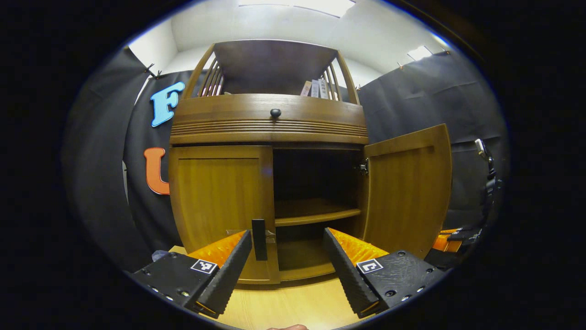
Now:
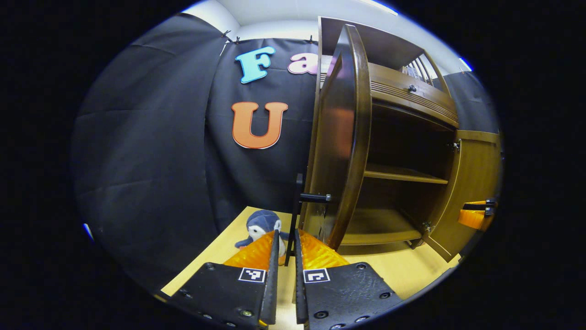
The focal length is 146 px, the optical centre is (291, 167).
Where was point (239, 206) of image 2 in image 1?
[169, 244]
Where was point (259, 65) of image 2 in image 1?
[168, 105]
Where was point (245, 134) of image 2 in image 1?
[156, 180]
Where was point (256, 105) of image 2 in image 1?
[163, 151]
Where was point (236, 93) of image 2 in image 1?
[147, 138]
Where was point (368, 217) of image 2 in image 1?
[281, 253]
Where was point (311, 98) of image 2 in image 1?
hidden
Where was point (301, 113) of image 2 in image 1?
hidden
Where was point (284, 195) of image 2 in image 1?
hidden
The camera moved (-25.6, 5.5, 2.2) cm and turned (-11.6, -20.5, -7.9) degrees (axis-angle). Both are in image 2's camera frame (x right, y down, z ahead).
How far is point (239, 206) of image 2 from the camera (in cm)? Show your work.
Same point in image 1: (169, 244)
Lens distortion: too large to triangulate
Depth ≈ 88.9 cm
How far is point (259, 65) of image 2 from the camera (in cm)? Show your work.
Same point in image 1: (168, 105)
Lens distortion: too large to triangulate
Depth ≈ 65.5 cm
